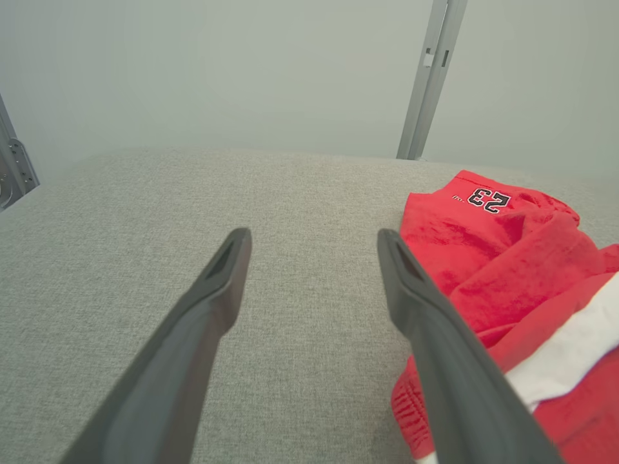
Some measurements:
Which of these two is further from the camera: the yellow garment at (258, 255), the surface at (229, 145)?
No yellow garment in view.

Give a pixel on the garment, and its distance along the optical axis in cm.
(529, 284), 21cm

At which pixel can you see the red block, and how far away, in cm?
Can't see any red block.

